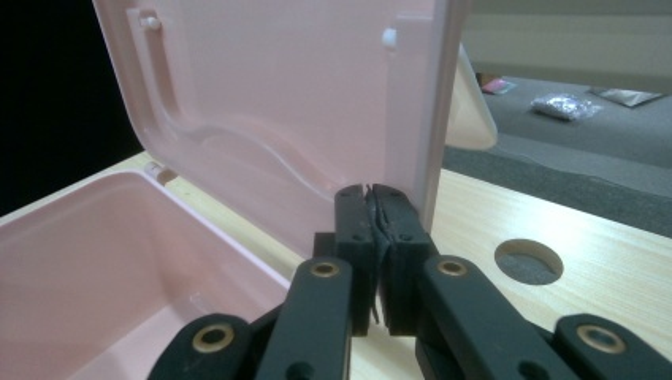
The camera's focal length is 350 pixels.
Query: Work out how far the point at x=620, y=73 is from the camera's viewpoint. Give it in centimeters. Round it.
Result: 113
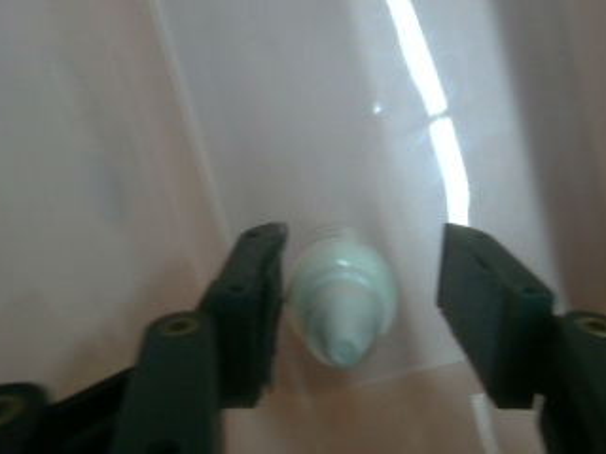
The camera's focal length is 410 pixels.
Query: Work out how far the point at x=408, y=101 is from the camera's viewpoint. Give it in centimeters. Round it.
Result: 15
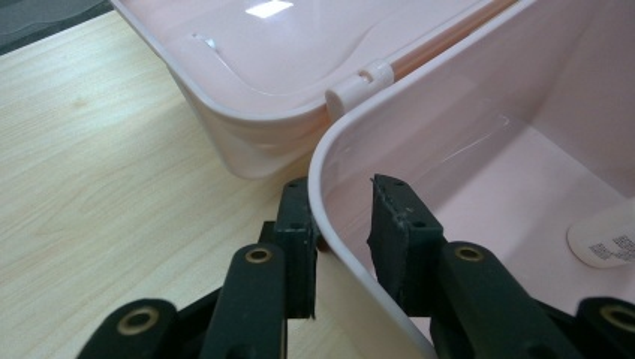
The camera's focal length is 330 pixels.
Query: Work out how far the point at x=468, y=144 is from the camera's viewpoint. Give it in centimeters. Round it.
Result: 24
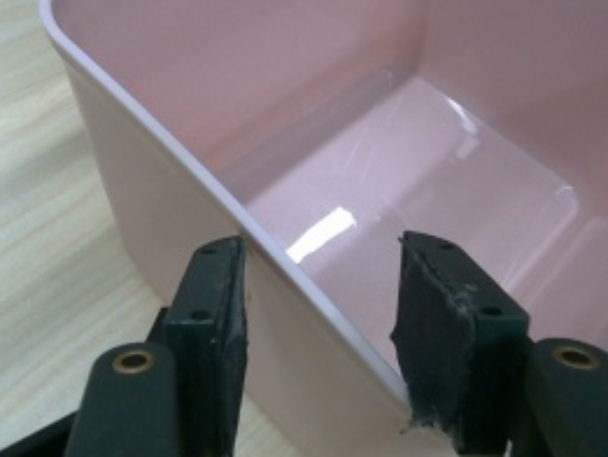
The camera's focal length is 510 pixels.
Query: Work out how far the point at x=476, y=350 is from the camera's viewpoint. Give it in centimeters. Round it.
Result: 7
